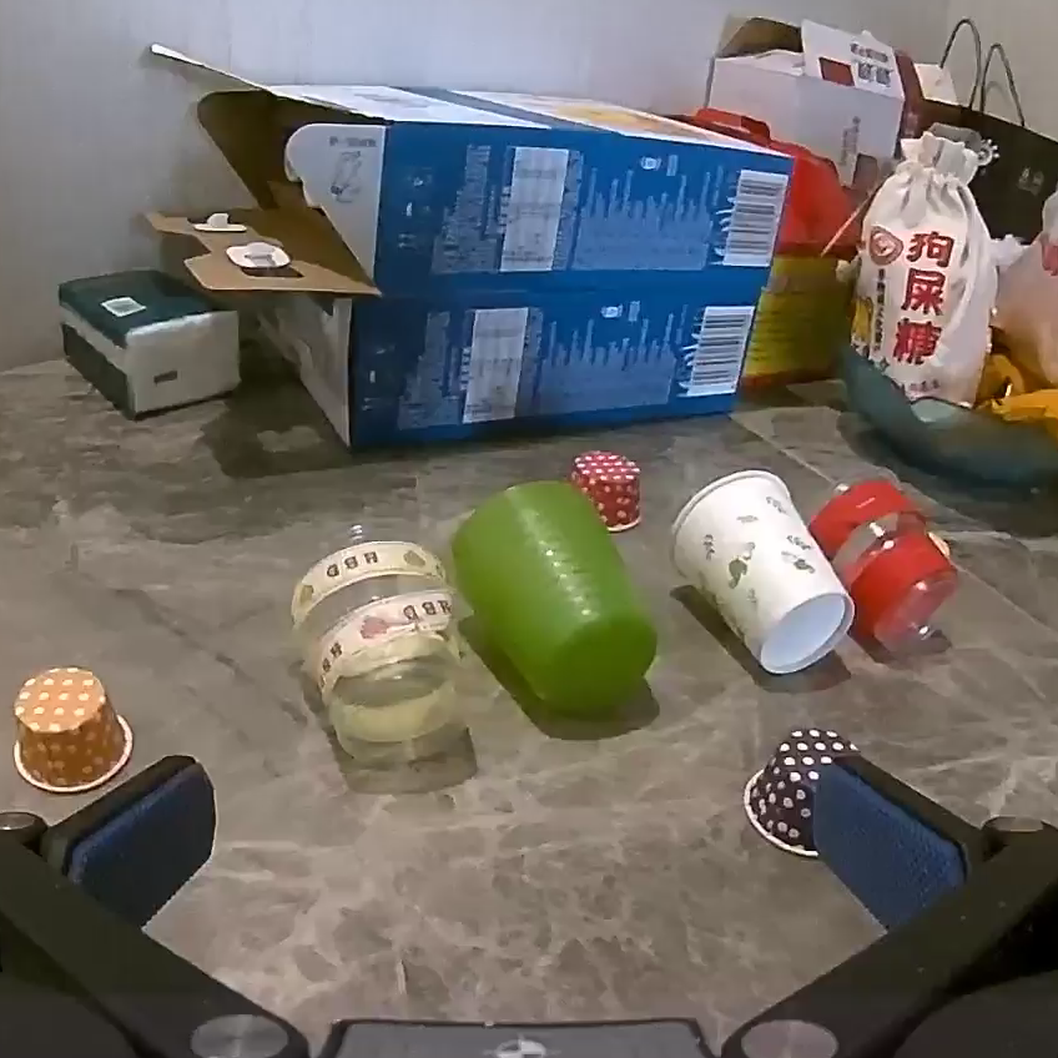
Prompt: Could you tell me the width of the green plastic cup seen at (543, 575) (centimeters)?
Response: 6.5

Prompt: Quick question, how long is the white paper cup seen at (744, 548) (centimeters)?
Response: 9.9

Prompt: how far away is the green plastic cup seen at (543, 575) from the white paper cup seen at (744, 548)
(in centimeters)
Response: 10.5

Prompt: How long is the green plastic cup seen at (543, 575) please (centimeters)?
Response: 10.3

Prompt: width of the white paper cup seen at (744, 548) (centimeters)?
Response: 5.5

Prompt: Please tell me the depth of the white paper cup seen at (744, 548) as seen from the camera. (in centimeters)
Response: 42.2

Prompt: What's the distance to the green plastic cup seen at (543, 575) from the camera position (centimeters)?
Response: 37.8

